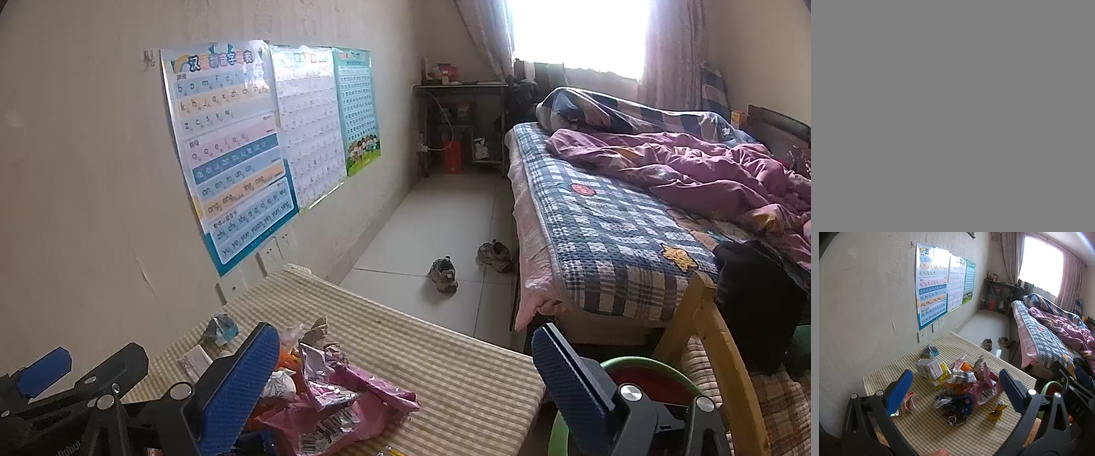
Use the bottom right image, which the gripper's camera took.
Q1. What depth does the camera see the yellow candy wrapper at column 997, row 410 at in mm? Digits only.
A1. 249

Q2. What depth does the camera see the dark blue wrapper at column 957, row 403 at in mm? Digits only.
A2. 253

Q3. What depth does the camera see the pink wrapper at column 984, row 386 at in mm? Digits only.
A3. 300

